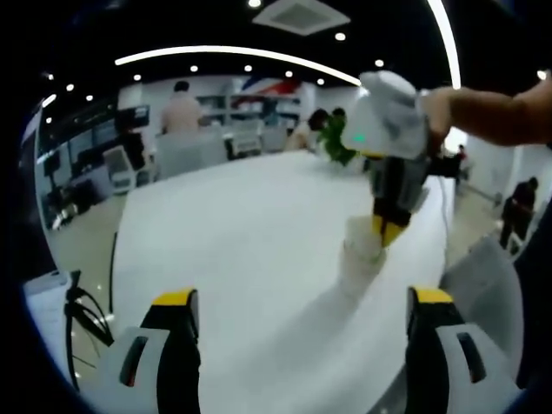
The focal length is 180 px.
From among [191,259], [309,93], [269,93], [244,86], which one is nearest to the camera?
[191,259]

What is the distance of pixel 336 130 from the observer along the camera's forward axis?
78.9 cm

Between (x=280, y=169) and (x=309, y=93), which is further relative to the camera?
(x=309, y=93)

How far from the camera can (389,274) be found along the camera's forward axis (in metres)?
0.318

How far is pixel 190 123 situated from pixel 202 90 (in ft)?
10.239

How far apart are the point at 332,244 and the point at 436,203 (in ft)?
2.111

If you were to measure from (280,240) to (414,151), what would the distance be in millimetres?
367

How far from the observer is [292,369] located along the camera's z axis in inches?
7.07

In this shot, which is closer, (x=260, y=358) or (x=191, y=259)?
(x=260, y=358)

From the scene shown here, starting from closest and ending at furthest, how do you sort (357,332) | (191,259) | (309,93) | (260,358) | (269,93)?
(260,358) → (357,332) → (191,259) → (269,93) → (309,93)

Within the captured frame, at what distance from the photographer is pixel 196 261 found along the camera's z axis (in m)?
0.380

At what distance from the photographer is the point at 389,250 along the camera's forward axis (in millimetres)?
388

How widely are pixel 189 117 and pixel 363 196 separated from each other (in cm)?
218.6

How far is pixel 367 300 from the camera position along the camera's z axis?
273 mm

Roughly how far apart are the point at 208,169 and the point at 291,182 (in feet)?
1.838

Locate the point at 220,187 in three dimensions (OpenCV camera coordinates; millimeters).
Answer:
(-242, -85, 777)

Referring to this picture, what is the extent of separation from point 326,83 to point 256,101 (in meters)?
2.786

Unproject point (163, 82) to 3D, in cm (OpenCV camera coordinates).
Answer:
(-307.0, -327.1, 338.0)

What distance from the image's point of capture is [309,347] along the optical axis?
0.210 meters

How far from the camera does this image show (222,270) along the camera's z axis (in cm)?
35.9

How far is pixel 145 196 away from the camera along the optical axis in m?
0.737

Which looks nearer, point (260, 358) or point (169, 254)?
point (260, 358)

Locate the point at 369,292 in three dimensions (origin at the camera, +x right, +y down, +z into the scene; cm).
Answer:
(17.3, 16.1, 28.8)
